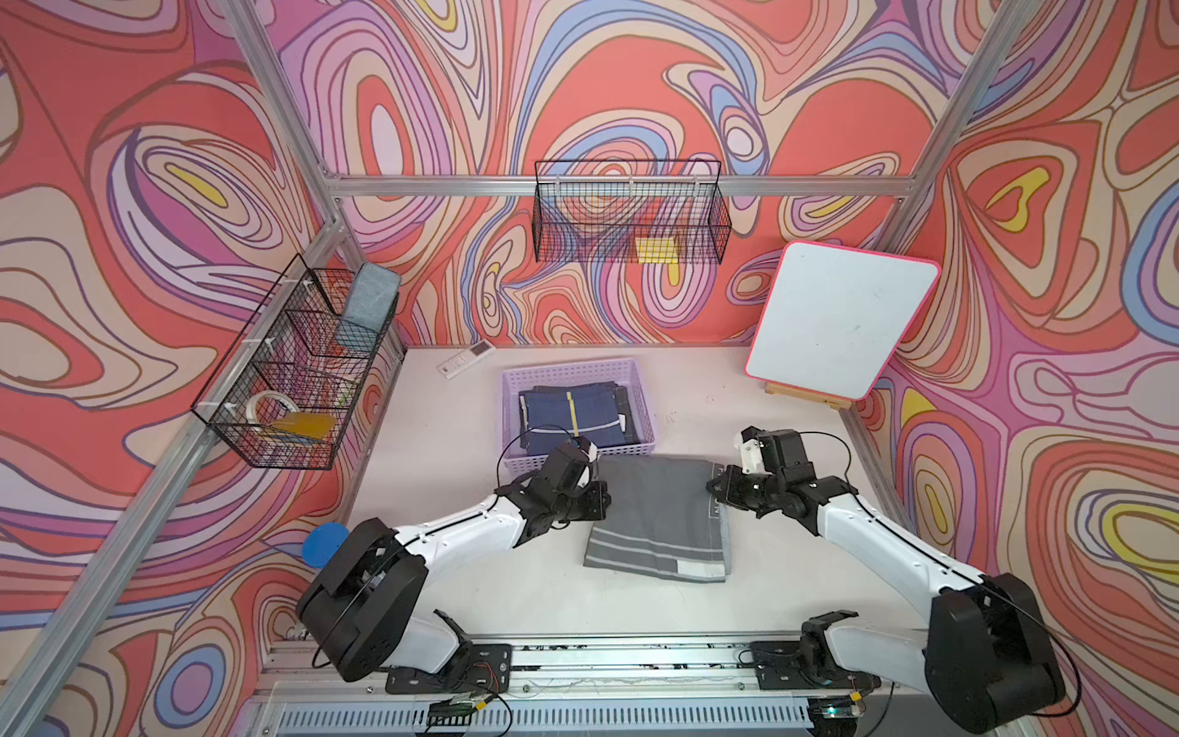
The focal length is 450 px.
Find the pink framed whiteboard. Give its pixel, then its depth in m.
(833, 344), 0.985 m
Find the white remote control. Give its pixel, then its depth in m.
(476, 353), 1.191 m
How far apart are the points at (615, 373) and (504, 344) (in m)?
0.34
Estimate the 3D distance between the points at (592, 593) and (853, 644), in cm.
41.8
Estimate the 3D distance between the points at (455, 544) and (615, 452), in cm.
48.8
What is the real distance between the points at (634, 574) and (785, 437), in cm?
37.6
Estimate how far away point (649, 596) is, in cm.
83.0
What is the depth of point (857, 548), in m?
0.55
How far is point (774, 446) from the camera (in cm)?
70.0
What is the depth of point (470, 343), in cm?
125.6
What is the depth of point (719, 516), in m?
0.84
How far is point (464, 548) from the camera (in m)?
0.52
